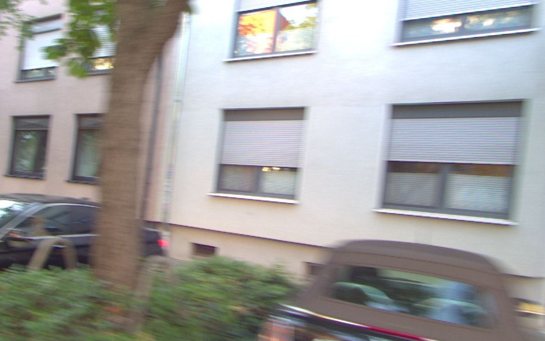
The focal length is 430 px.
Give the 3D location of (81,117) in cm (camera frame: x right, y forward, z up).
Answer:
(-560, 1230, 150)

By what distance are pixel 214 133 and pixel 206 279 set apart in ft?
16.1

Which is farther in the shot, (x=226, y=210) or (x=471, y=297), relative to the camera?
(x=226, y=210)

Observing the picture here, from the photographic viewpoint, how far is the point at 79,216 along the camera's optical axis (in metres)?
6.63

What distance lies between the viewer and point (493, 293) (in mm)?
2447

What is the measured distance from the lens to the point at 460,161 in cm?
791

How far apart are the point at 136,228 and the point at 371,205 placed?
5.76 metres

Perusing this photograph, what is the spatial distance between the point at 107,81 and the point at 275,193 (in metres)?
6.27

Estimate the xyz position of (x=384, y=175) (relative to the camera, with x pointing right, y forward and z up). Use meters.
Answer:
(2.07, 8.41, -0.12)

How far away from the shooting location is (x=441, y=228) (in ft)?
25.5

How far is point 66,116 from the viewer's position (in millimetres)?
12415

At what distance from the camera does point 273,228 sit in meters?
9.09

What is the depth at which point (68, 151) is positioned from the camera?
12.2 metres

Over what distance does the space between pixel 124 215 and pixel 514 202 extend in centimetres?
659

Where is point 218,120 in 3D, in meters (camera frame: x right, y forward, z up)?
(-1.26, 10.04, 1.09)

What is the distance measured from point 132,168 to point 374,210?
19.2 feet

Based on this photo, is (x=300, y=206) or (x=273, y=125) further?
(x=273, y=125)

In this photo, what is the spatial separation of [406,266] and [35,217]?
4653mm

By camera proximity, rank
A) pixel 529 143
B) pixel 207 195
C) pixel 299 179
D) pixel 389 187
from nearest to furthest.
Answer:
pixel 529 143 < pixel 389 187 < pixel 299 179 < pixel 207 195

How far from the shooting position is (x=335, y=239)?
28.0 ft

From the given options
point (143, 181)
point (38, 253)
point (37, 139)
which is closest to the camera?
point (143, 181)

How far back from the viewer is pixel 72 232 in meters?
5.30

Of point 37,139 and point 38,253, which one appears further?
point 37,139
